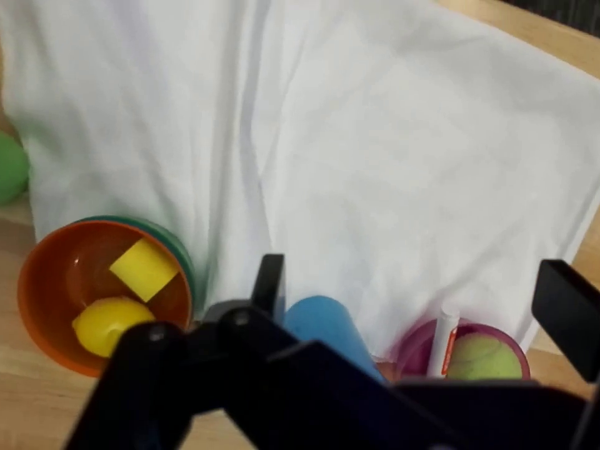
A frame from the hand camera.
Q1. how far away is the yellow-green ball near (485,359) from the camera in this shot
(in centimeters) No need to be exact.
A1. I'd say 39 cm.

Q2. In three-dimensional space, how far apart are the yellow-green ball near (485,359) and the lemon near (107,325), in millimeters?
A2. The distance is about 299 mm.

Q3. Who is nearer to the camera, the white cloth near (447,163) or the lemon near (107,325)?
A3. Looks like the lemon.

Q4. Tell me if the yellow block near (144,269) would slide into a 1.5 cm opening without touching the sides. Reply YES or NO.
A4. NO

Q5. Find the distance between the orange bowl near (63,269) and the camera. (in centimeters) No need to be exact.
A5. I'd estimate 34 cm.

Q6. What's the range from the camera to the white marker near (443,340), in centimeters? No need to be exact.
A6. Roughly 41 cm from the viewpoint.

